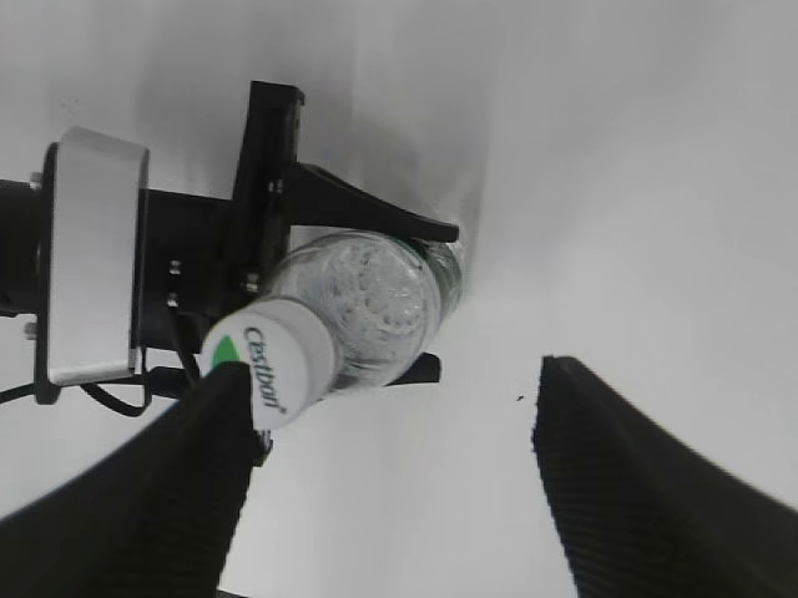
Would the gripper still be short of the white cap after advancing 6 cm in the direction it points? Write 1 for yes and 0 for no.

0

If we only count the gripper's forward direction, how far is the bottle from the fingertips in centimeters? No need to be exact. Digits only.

10

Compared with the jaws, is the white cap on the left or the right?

left

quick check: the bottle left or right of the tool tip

left

